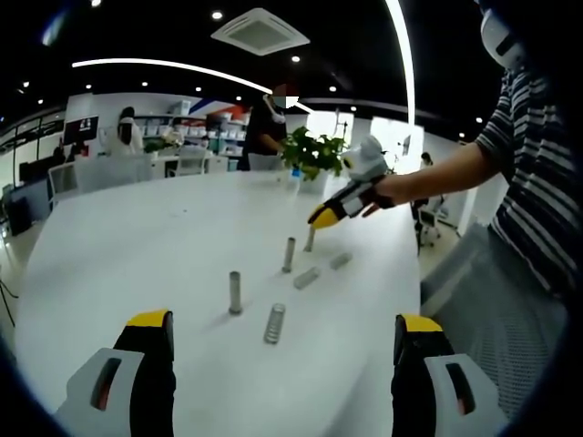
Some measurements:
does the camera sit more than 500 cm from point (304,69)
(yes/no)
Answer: no
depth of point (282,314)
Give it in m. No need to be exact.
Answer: 0.22 m
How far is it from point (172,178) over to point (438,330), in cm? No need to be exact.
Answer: 115 cm
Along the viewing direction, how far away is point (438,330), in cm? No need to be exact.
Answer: 7 cm
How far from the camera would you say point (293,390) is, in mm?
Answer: 126 mm
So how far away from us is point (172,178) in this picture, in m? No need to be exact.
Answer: 0.91 m
